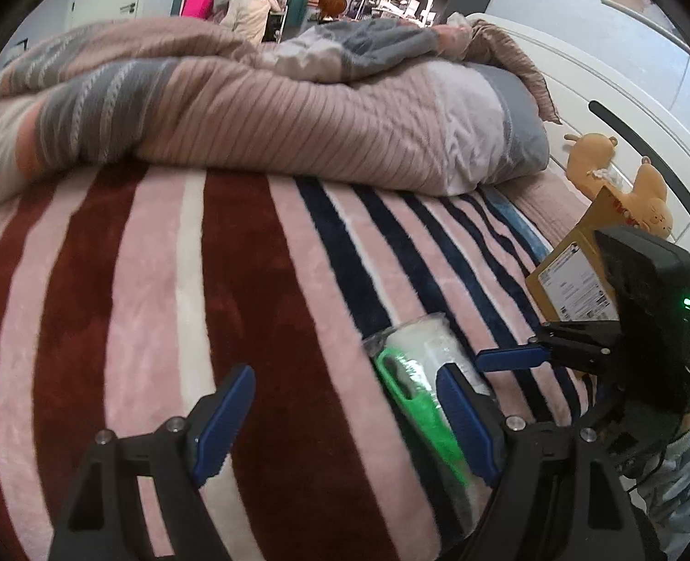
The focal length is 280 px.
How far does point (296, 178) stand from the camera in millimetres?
323

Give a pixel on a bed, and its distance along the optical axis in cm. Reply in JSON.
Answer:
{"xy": [173, 274], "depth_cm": 18.9}

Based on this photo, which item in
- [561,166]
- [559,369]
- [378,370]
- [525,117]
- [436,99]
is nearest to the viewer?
[378,370]

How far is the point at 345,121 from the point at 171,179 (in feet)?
0.668

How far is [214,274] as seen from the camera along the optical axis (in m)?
0.202

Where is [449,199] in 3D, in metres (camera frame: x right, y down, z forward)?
(0.165, -0.129, 0.410)

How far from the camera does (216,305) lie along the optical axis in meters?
0.186

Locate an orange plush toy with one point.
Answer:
(644,196)

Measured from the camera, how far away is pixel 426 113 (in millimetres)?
344

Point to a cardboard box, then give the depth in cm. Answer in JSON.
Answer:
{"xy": [576, 274], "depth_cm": 25.1}

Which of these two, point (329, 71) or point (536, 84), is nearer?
point (329, 71)

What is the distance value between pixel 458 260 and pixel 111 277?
0.347 metres

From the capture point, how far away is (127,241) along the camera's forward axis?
0.190 meters

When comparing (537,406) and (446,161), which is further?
(446,161)

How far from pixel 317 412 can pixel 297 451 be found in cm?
2.9

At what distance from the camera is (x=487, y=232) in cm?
38.4

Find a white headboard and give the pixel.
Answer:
(622, 132)

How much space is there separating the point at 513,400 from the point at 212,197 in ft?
1.157

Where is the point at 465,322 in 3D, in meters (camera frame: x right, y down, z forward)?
(0.116, 0.039, 0.251)

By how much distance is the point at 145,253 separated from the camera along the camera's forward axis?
19.1 centimetres

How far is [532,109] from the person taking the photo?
1.464ft
